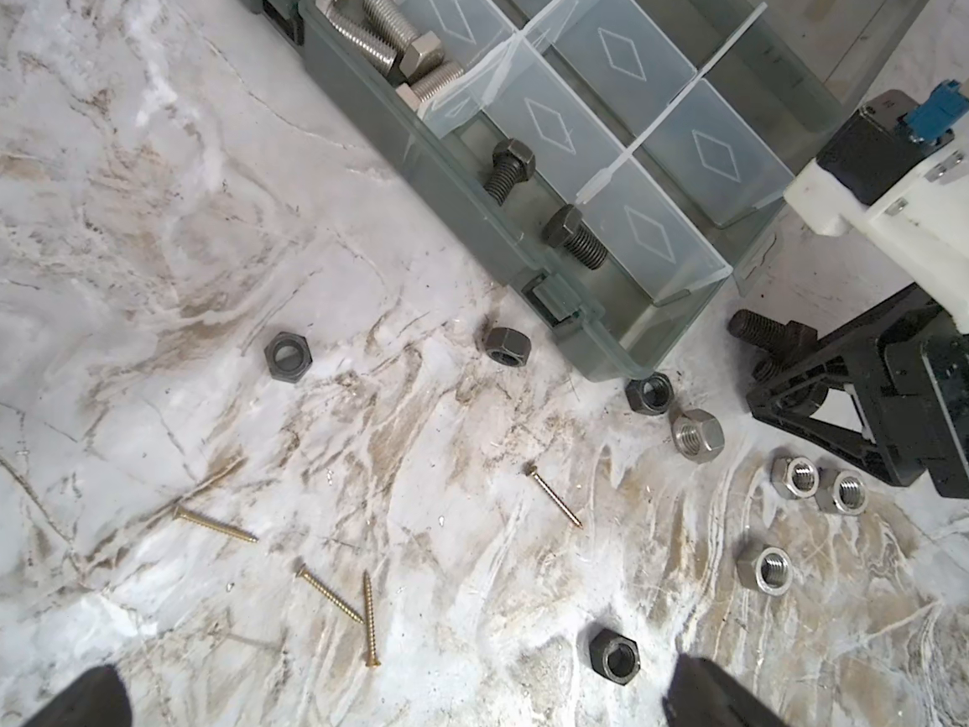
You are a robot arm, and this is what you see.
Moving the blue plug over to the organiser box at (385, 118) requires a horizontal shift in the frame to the left.
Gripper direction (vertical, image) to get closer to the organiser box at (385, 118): up.
